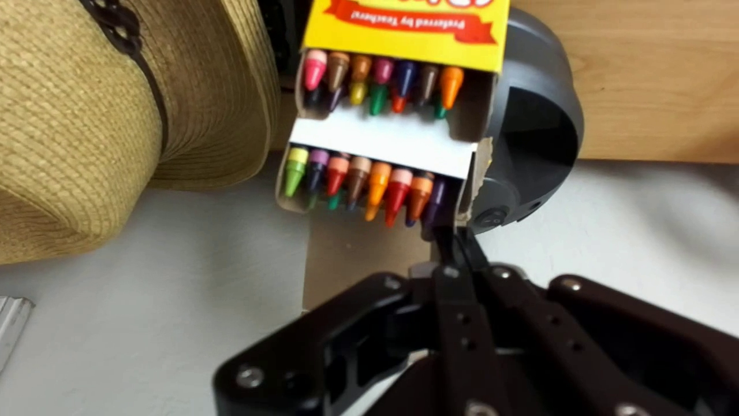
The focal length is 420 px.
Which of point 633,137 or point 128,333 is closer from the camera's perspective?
point 128,333

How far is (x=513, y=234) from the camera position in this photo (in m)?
0.360

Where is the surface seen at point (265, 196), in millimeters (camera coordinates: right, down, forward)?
(-91, -11, 362)

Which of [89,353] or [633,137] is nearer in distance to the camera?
[89,353]

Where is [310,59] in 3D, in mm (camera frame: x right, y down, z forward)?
(-22, -52, 148)

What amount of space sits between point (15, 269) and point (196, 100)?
0.655 feet

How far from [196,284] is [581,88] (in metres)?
0.312

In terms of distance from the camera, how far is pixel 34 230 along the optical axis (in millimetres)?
232

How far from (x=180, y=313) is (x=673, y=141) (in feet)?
1.334

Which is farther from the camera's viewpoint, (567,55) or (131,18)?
(567,55)

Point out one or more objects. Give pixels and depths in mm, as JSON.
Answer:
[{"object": "box", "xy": [405, 32], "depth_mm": 145}, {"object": "switch", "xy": [491, 218], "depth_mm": 263}]

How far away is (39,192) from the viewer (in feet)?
0.536

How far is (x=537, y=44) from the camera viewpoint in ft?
0.790

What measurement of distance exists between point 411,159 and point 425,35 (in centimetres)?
4.3

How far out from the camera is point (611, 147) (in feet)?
1.148

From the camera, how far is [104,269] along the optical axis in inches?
12.44

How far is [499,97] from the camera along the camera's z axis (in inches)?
8.61

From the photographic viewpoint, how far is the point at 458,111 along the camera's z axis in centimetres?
15.5
